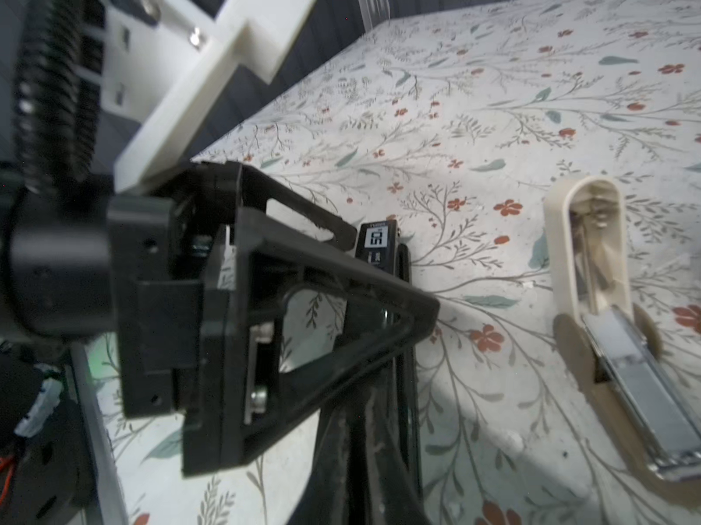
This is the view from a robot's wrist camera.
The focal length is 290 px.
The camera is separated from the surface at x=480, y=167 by 238 mm.
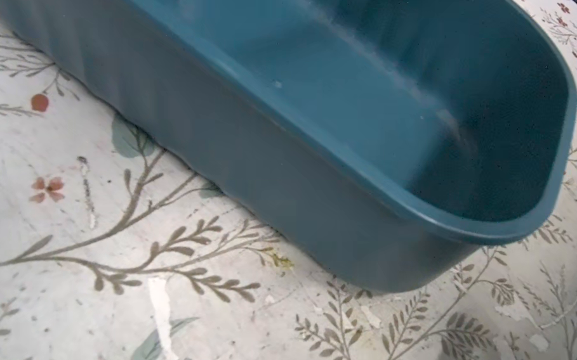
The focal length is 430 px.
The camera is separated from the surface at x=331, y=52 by 257 mm.
